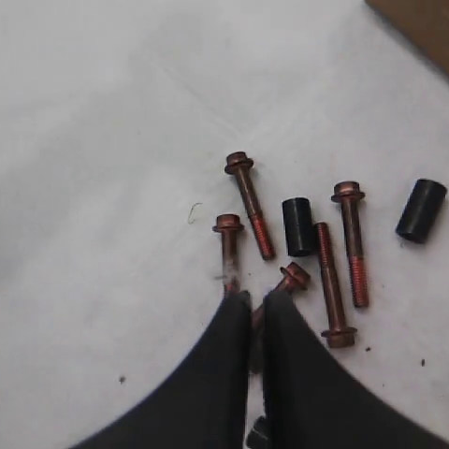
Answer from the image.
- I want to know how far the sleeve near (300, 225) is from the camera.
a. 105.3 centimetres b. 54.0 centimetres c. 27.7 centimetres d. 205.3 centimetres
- c
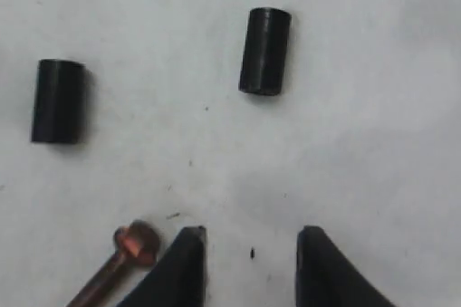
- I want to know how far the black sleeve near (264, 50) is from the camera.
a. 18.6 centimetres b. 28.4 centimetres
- a
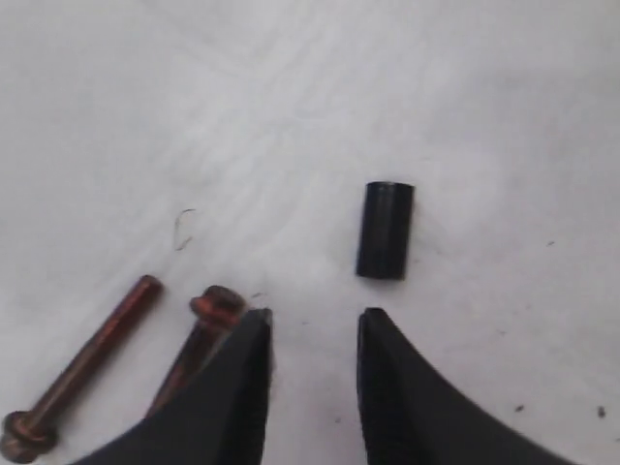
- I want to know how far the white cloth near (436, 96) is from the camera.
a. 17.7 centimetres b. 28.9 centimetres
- a
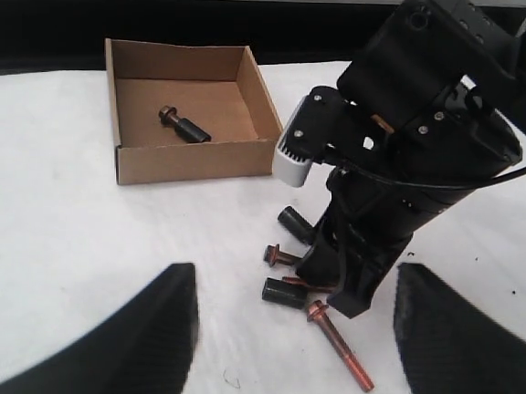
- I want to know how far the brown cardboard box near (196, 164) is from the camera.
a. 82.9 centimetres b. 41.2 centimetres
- b
